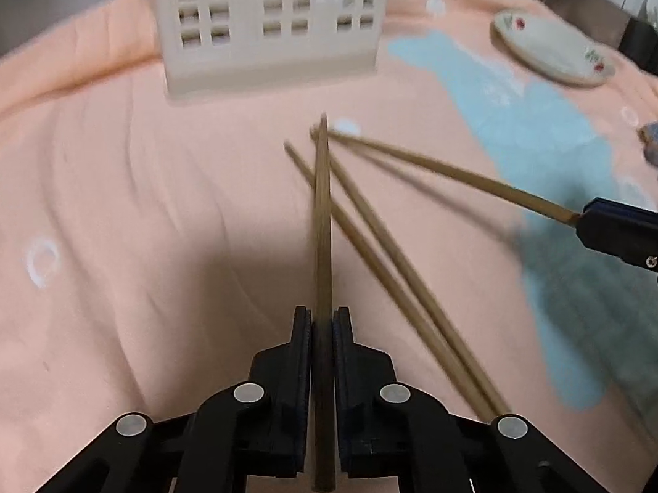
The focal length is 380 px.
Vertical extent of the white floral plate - 1.5 inches
